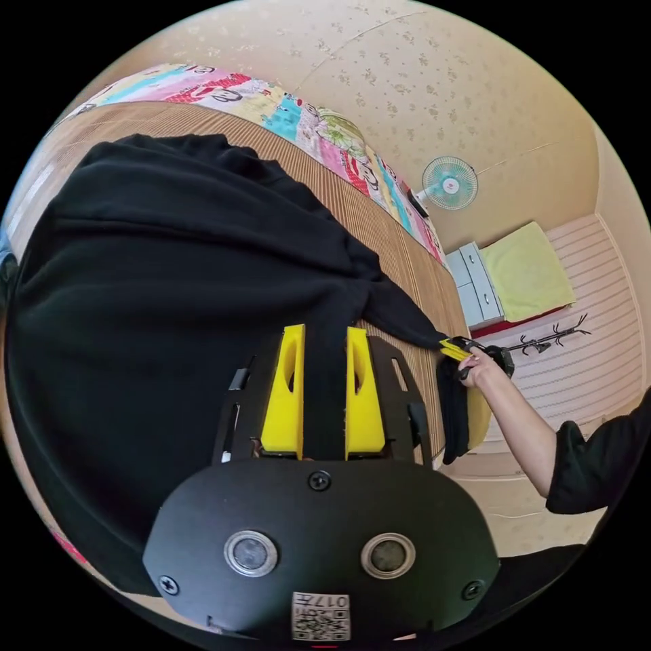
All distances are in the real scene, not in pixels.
line length pixel (x=479, y=282) to pixel (x=289, y=194)	220.9 cm
lens-to-pixel (x=437, y=283) distance	77.2 cm
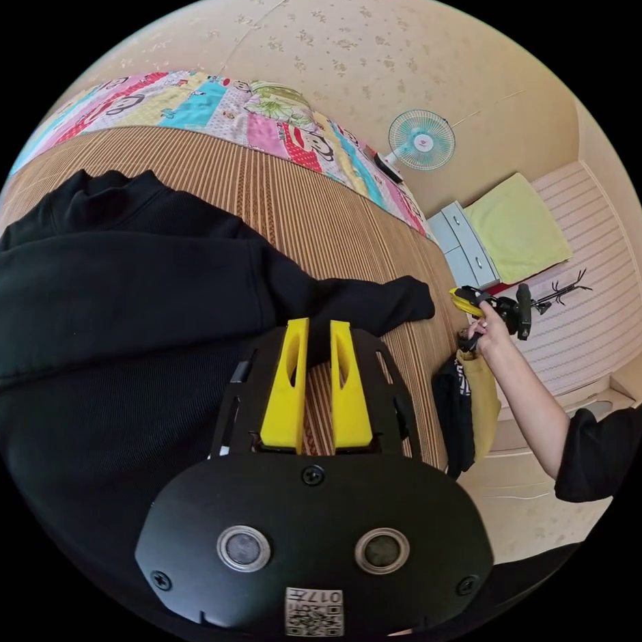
line length pixel (x=170, y=243) to pixel (x=464, y=456)	72.4 cm
lens-to-pixel (x=428, y=322) distance	49.5 cm
